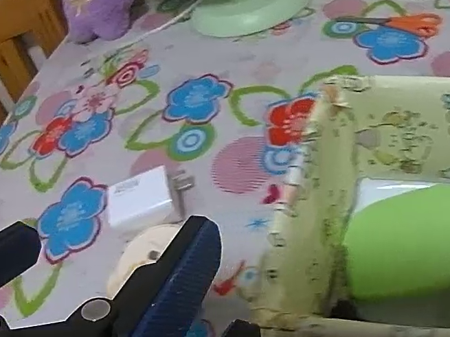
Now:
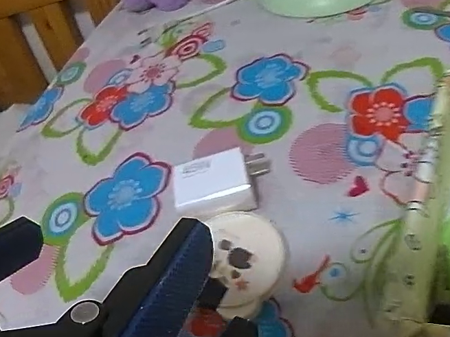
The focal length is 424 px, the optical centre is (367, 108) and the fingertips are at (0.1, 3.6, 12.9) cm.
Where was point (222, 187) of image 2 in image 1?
[149, 203]
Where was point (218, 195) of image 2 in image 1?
[146, 210]
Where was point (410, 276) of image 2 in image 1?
[272, 270]
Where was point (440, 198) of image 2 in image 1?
[322, 199]
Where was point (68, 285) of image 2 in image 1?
[26, 302]
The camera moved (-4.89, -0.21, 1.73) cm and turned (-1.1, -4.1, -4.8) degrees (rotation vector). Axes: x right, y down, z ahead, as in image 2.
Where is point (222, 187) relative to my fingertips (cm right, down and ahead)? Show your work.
Same point in image 1: (149, 203)
Lens distortion: too large to triangulate
Depth ≈ 27.7 cm
Right of the camera ≈ -10.0 cm
Down from the camera ≈ 5.5 cm
From the fingertips = (right, down, depth) − fingertips = (-10.0, 5.5, 27.7) − (0.1, 3.6, 12.9) = (-10.1, 1.9, 14.8) cm
If I closed now, would that point be between the fingertips? no
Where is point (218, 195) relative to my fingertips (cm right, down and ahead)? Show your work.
Same point in image 1: (146, 210)
Lens distortion: too large to triangulate
Depth ≈ 27.4 cm
Right of the camera ≈ -10.2 cm
Down from the camera ≈ 5.9 cm
From the fingertips = (right, down, depth) − fingertips = (-10.2, 5.9, 27.4) − (0.1, 3.6, 12.9) = (-10.3, 2.3, 14.5) cm
If I closed now, would that point be between the fingertips? no
